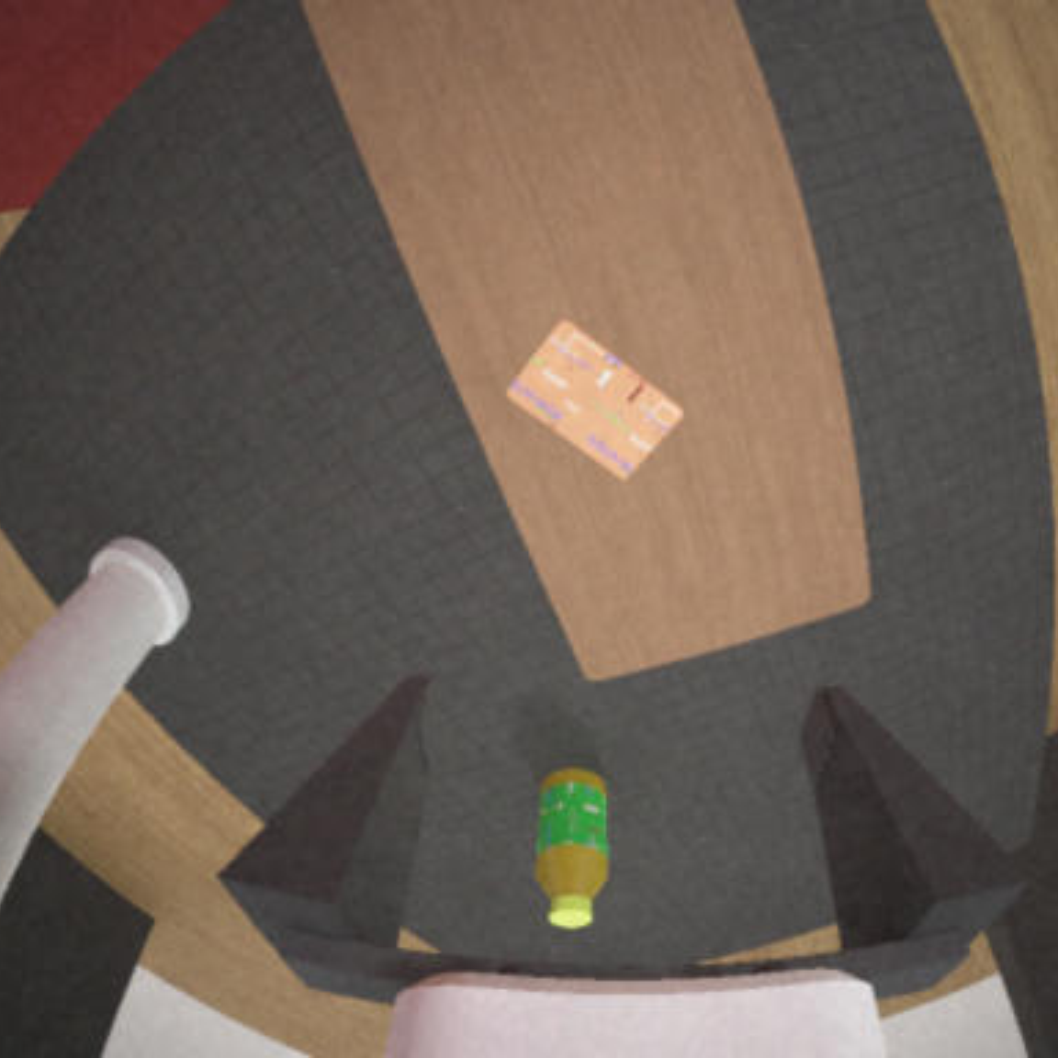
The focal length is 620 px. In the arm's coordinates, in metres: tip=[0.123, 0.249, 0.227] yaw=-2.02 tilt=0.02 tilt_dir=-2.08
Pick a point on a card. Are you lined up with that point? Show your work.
Card: pixel (593, 400)
Spot straight below the gripper: (601, 397)
Offset right in the picture ~ -0.005 m
Offset up in the picture ~ -0.002 m
Picture right, in the arm's axes = (cos(yaw), sin(yaw)) = (cos(-2.02), sin(-2.02)) = (-0.434, -0.901)
Picture up, in the arm's axes = (-sin(yaw), cos(yaw)) = (0.901, -0.434)
Move = offset right * picture right + offset up * picture up = -0.005 * (-0.434, -0.901) + (-0.002) * (0.901, -0.434) = (0.000, 0.005) m
New position = tip + move = (0.123, 0.249) + (0.000, 0.005) = (0.123, 0.254) m
Length of the move = sqrt(0.000**2 + 0.005**2) = 0.005 m
Lined up (within 0.02 m)? 0.005 < 0.02, so yes
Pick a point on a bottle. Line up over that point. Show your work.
Bottle: pixel (571, 844)
Spot straight below the gripper: (601, 397)
Offset right in the picture ~ -0.011 m
Offset up in the picture ~ -0.312 m
Picture right, in the arm's axes = (cos(yaw), sin(yaw)) = (cos(-2.02), sin(-2.02)) = (-0.434, -0.901)
Picture up, in the arm's axes = (-sin(yaw), cos(yaw)) = (0.901, -0.434)
Move = offset right * picture right + offset up * picture up = -0.011 * (-0.434, -0.901) + (-0.312) * (0.901, -0.434) = (-0.276, 0.145) m
New position = tip + move = (0.123, 0.249) + (-0.276, 0.145) = (-0.153, 0.394) m
Length of the move = sqrt((-0.276)**2 + 0.145**2) = 0.312 m
Lined up before the move (within 0.02 m)? 0.312 >= 0.02, so no
